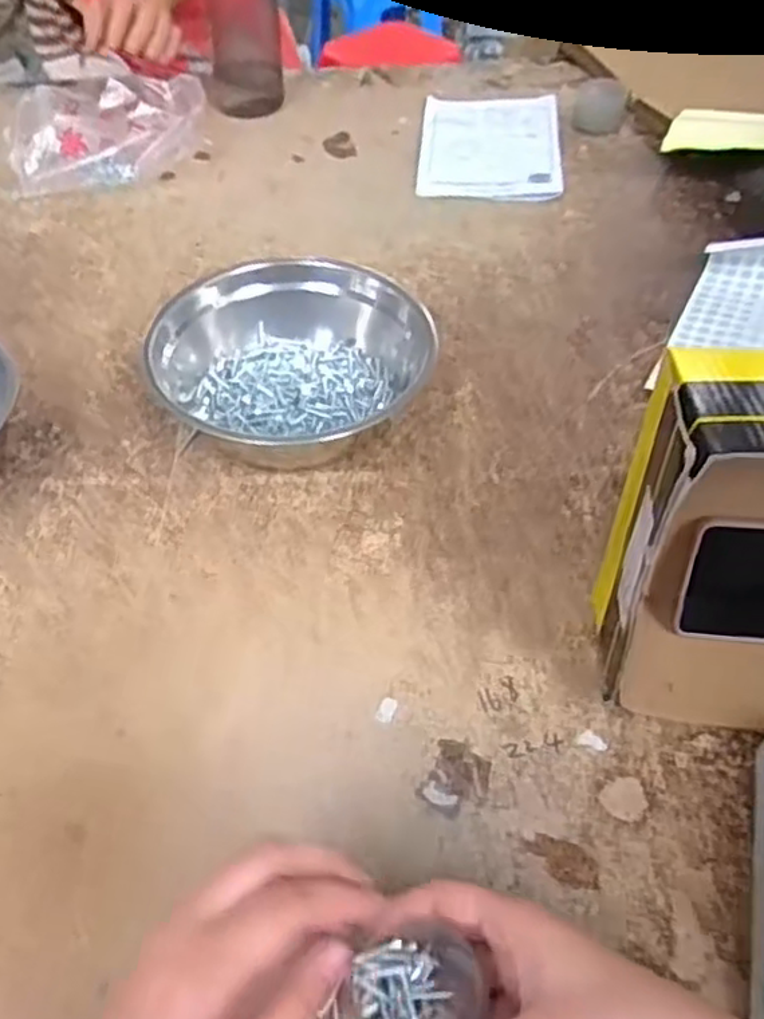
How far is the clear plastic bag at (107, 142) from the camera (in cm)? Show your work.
Edges: (9, 138), (203, 114)
Physical size ≈ 21.0 cm
Apparent size = √((203 - 9)² + (138 - 114)²) = 195 px
Focal length ≈ 810 px
Depth = focal length · physical size / apparent size = 810 · 21.0 / 195 = 87.2 cm
